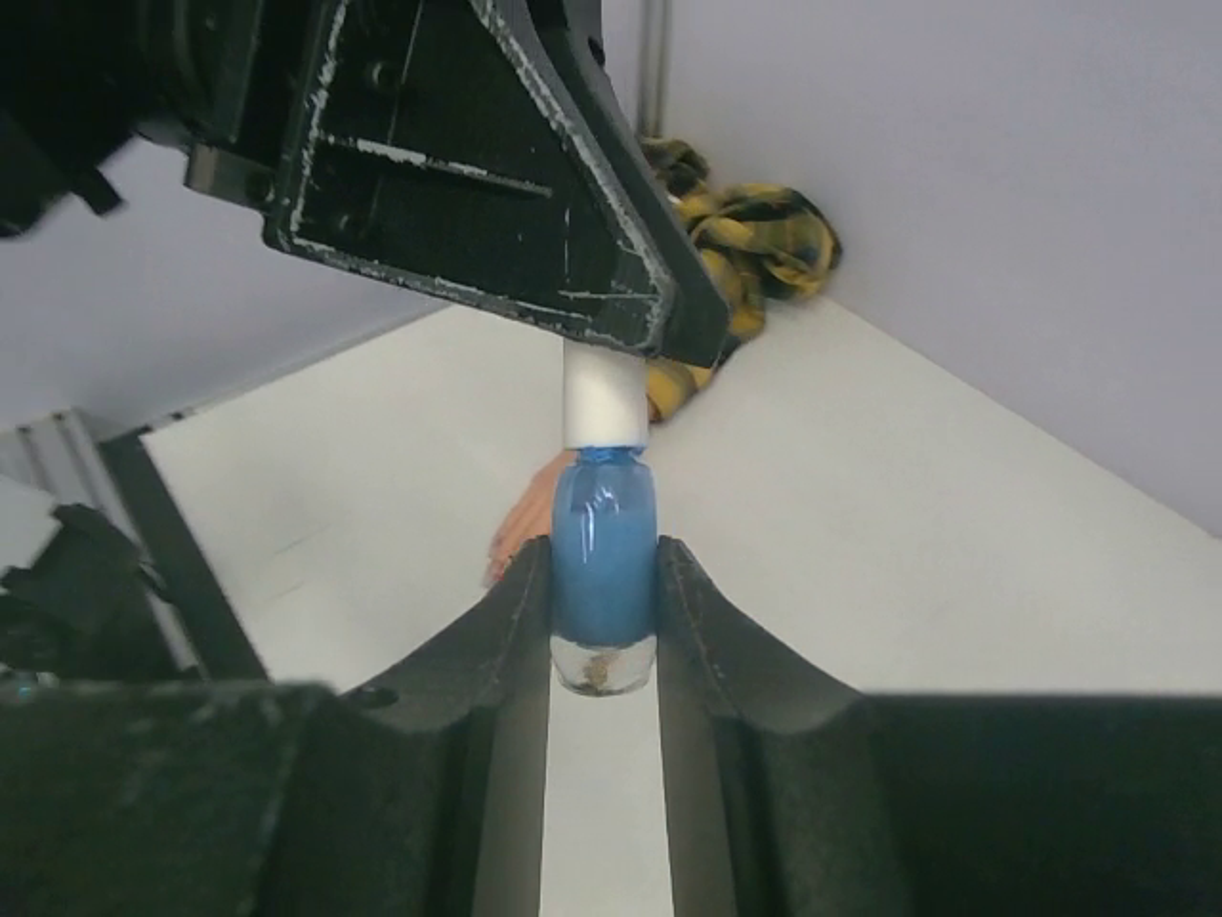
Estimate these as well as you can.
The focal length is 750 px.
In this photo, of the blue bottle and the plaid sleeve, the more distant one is the plaid sleeve.
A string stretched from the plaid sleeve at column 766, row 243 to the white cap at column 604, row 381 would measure 711 millimeters.
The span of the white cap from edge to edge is 16 millimeters.
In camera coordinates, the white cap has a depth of 141 millimeters.
